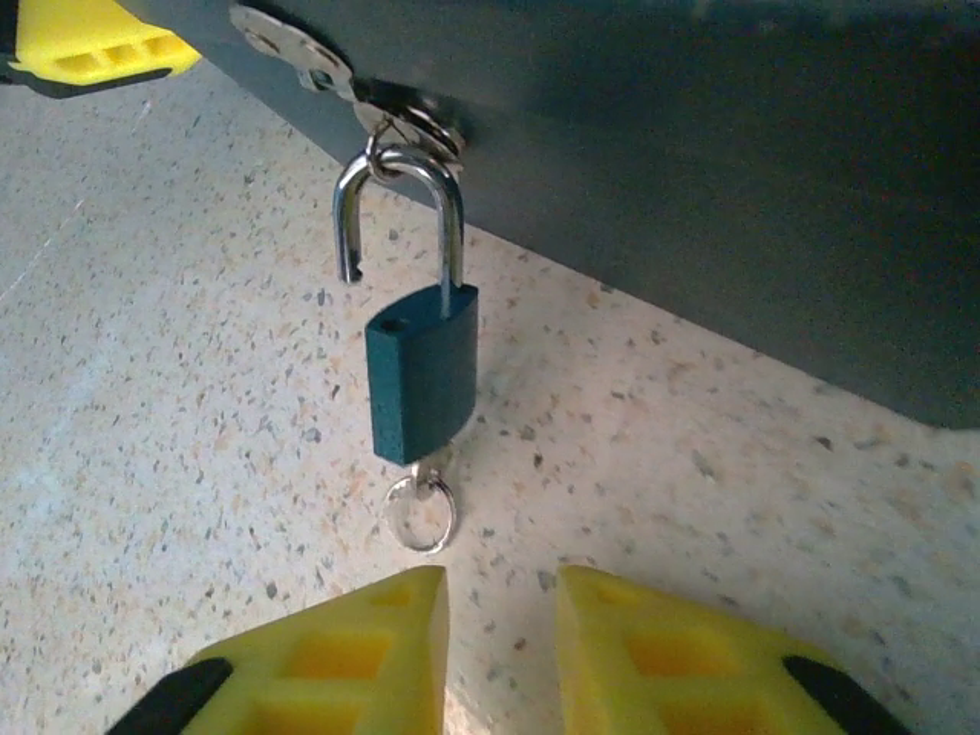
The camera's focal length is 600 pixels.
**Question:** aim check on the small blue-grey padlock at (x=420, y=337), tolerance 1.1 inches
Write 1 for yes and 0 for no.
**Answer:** 0

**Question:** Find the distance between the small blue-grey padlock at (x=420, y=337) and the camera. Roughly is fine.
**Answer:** That's 4 inches.

